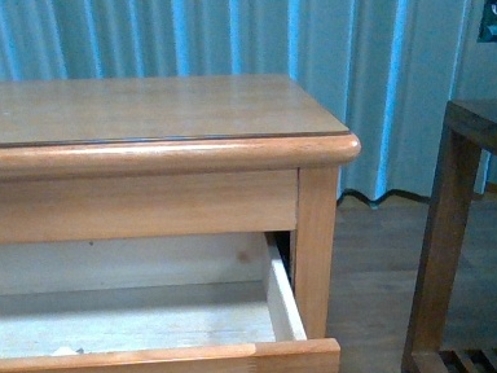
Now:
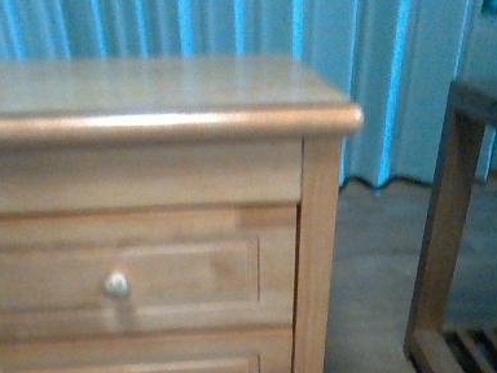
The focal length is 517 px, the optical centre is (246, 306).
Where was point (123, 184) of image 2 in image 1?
[116, 213]
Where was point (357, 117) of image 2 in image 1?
[354, 144]
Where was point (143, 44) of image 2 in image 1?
[138, 61]
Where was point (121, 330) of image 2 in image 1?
hidden
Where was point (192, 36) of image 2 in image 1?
[187, 53]
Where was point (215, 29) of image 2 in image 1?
[211, 45]
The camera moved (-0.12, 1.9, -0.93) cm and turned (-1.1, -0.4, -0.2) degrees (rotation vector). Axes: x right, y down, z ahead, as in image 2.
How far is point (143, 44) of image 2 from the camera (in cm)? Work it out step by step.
In image 1: (138, 61)
Lens distortion: small
Without the rotation = (138, 61) rotated by (1.1, 0.4, 0.2) degrees = (142, 49)
Disparity in y = 49 - 44 = 5 px, too small to triangulate
Estimated depth ≈ 150.7 cm
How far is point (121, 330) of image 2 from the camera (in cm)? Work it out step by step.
In image 1: hidden, so can't triangulate
Estimated depth ≈ 56.4 cm
